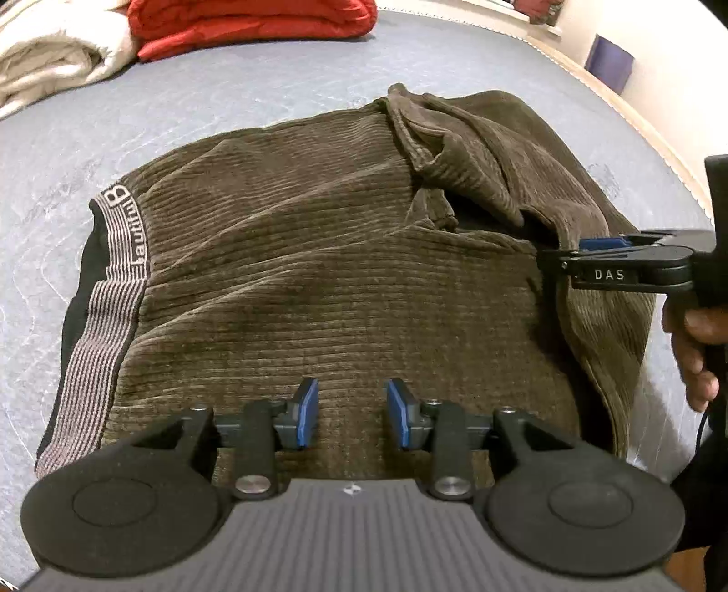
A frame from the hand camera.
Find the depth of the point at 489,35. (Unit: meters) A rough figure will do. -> The camera is 0.86 m from the point at 489,35.
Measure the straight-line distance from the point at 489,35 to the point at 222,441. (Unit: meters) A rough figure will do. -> Just about 1.39 m.
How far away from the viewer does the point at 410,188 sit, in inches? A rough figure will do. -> 11 in.
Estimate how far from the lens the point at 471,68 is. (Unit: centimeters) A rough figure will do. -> 58 cm from the camera.
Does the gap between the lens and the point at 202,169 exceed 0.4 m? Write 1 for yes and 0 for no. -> 0
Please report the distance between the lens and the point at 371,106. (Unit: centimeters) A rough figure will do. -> It's roughly 38 cm from the lens.
